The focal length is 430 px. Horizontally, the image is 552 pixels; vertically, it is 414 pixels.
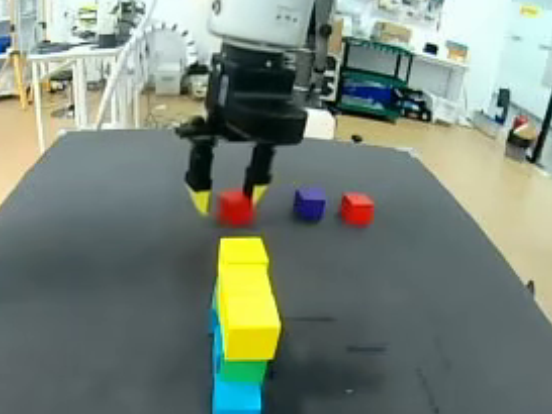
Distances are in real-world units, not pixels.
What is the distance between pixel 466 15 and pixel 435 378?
5.26 metres

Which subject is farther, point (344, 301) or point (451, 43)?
point (451, 43)

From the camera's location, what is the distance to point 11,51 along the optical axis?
11.102 feet

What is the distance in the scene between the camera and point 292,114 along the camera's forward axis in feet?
1.32

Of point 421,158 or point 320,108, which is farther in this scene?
point 421,158

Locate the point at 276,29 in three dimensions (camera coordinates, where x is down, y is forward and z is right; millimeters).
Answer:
(-163, 366, 3)

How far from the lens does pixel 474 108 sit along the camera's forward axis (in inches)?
194.85

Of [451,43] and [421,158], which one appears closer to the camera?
[421,158]

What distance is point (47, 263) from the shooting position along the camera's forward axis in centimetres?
39.4

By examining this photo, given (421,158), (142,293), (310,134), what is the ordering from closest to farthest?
(142,293) → (310,134) → (421,158)

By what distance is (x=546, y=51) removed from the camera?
12.871 feet

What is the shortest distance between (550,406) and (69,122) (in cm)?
353.1

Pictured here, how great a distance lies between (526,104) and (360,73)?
79.67 inches

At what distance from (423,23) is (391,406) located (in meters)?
5.02

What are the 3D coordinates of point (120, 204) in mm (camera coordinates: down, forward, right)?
(-7, 514, -194)

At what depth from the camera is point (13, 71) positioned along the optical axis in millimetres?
3593

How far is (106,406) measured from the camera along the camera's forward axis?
0.852 ft

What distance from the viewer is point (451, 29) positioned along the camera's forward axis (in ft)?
14.73

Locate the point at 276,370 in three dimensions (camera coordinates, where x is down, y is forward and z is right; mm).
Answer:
(127, 316, 1)

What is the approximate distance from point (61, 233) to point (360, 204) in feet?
1.19

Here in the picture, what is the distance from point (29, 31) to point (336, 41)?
2.95m

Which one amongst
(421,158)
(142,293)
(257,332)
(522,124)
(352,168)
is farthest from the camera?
(522,124)

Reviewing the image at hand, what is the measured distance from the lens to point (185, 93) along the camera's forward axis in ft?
13.55
